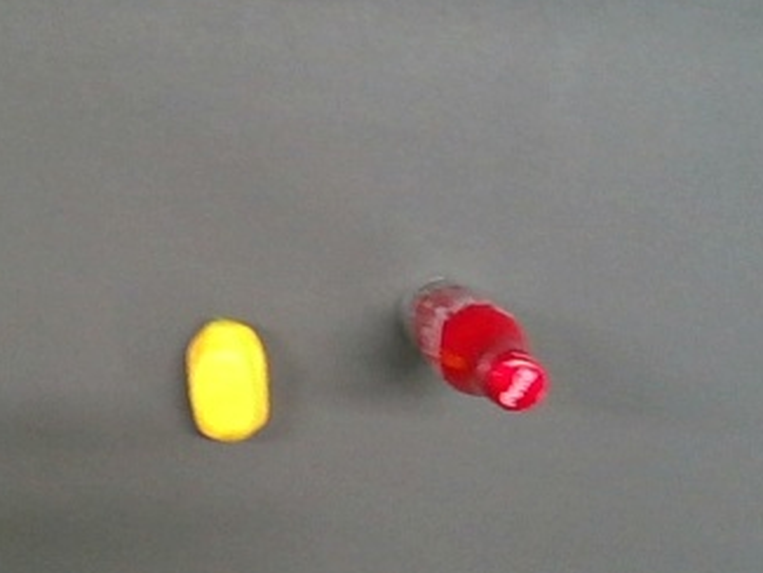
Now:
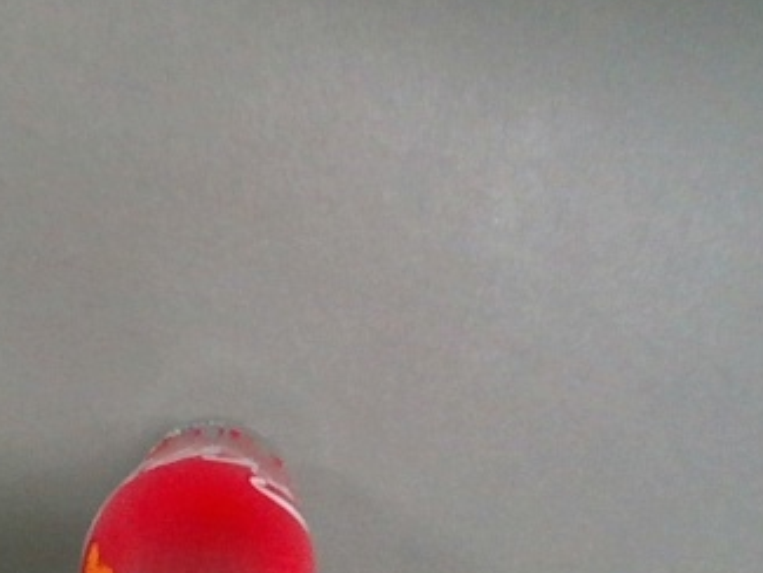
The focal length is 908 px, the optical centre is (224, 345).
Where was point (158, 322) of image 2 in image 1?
[374, 214]
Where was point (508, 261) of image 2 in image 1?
[569, 128]
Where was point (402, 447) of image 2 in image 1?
[528, 250]
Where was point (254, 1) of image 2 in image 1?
[388, 10]
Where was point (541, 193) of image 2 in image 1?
[581, 83]
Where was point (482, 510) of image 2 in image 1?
[580, 274]
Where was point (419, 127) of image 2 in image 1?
[501, 62]
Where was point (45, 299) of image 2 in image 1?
[307, 217]
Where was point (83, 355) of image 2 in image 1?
[336, 244]
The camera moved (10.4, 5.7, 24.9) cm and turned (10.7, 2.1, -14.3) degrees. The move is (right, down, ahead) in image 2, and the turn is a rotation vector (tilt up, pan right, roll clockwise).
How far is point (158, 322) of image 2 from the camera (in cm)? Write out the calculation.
Same point in image 1: (374, 214)
Lens distortion: small
Without the rotation = (374, 214) rotated by (-10.7, -2.1, 14.3) degrees = (346, 419)
Disparity in x = 346 - 158 = 188 px
Pixels from centre = 346 - 224 = 122 px
Depth = (focal length * move right - pixels from centre * move ahead) / disparity = (908 * 10.4 - 122 * 24.9) / 188 = (9443.2 - 3037.8) / 188 = 6405.4 / 188 = 34.1 cm
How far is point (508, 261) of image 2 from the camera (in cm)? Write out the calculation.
Same point in image 1: (569, 128)
Lens distortion: small
Without the rotation = (569, 128) rotated by (-10.7, -2.1, 14.3) degrees = (547, 386)
Disparity in y = 386 - 261 = 125 px
Pixels from centre = 386 - 345 = 41 px
Depth = (focal length * move down - pixels from centre * move ahead) / disparity = (908 * 5.7 - 41 * 24.9) / 125 = (5175.6 - 1020.9) / 125 = 4154.7 / 125 = 33.2 cm
